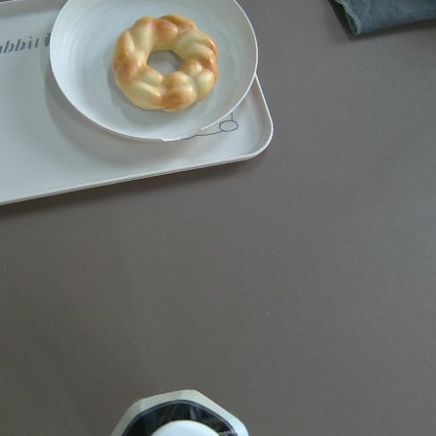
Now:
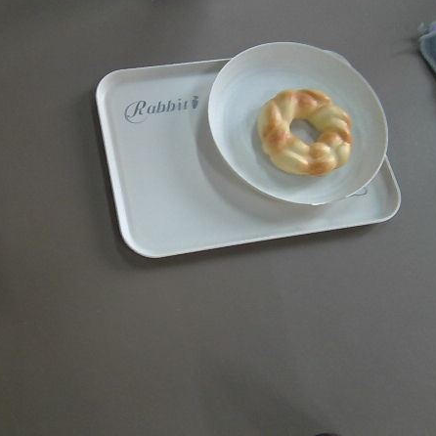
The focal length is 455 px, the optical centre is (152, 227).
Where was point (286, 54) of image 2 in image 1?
out of view
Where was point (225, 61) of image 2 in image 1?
out of view
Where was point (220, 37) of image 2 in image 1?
out of view
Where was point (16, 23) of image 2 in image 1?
out of view
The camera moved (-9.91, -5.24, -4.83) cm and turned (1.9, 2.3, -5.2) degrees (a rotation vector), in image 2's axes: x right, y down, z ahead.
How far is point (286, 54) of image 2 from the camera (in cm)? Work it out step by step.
Same point in image 1: out of view, so can't triangulate
Depth by eye ≈ 53.8 cm
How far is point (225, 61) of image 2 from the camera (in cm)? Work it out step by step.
Same point in image 1: out of view, so can't triangulate
Depth by eye ≈ 53.2 cm
